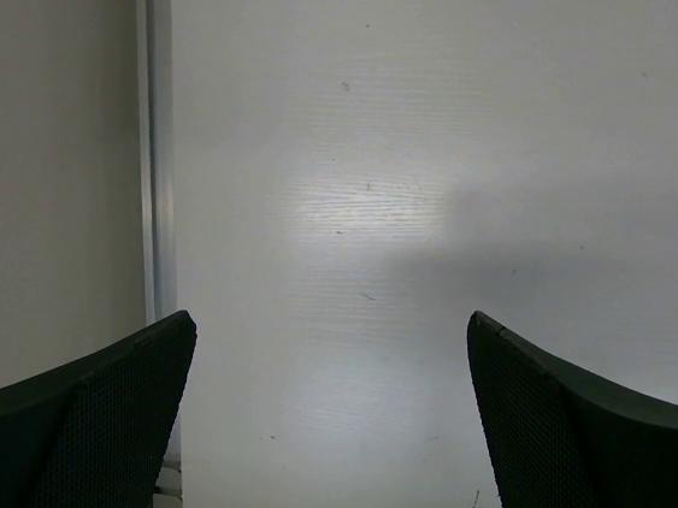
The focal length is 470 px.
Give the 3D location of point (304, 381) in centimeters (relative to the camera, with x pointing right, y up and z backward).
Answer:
(-3.0, -10.9, -40.2)

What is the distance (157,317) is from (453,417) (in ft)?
0.901

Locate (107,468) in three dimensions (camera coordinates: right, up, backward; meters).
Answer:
(-0.047, -0.044, -0.095)

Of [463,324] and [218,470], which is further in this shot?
[218,470]

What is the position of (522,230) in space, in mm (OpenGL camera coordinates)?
(137, 17, -352)

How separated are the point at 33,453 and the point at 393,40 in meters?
0.363

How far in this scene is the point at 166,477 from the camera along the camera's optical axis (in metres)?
0.447

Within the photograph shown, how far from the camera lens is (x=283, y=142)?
392 millimetres

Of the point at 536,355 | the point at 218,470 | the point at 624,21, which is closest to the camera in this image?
the point at 536,355

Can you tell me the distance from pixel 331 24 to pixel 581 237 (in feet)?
0.825

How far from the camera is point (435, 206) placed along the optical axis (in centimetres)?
36.6

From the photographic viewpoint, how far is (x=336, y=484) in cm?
40.2

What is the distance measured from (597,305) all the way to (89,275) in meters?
0.439

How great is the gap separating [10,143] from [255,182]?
0.253m

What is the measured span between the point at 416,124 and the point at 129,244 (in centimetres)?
27.7

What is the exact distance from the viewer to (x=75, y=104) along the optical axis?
431 millimetres

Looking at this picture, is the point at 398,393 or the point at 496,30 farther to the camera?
the point at 398,393

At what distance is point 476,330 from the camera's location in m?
0.134

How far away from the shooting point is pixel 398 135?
14.53 inches

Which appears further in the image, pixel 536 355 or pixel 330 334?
pixel 330 334

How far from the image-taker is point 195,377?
1.402 ft

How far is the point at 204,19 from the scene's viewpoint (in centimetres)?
40.1

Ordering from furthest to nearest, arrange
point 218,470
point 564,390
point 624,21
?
1. point 218,470
2. point 624,21
3. point 564,390
